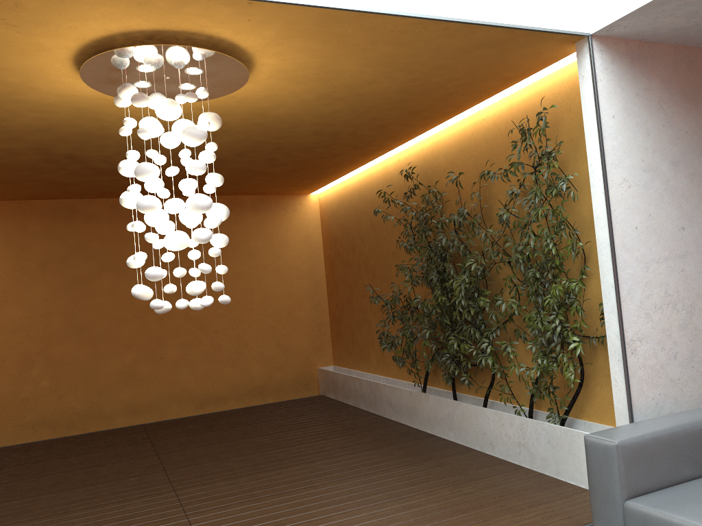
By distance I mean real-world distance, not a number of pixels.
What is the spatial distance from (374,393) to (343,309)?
1675 millimetres

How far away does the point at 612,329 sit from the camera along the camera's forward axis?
3870 millimetres

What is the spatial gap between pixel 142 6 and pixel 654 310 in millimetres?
3501

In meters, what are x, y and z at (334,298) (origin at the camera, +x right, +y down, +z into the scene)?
(-0.24, 0.52, 8.87)

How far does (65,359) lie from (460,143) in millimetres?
5566

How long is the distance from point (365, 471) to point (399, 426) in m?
1.54

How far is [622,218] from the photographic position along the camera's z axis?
388cm

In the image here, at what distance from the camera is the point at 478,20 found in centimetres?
353

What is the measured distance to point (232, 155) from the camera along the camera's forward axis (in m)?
6.28

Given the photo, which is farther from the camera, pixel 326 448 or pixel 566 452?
pixel 326 448

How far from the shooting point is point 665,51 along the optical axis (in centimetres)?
415

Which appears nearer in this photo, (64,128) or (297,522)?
(297,522)

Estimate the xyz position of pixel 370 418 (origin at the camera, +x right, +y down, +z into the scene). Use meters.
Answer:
(0.22, 1.79, 7.00)

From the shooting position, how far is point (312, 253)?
29.9ft

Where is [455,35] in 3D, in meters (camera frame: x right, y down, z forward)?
(0.64, -1.38, 3.70)

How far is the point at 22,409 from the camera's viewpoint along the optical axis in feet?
24.5

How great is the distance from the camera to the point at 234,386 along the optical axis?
335 inches

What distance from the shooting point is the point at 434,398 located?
19.5ft

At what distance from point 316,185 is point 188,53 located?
16.6ft

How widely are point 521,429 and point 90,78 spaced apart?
12.9ft

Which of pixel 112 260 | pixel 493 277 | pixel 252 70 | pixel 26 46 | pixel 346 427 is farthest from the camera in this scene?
pixel 112 260

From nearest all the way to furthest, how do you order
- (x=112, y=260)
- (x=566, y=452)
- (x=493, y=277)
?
1. (x=566, y=452)
2. (x=493, y=277)
3. (x=112, y=260)

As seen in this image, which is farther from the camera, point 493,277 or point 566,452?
point 493,277
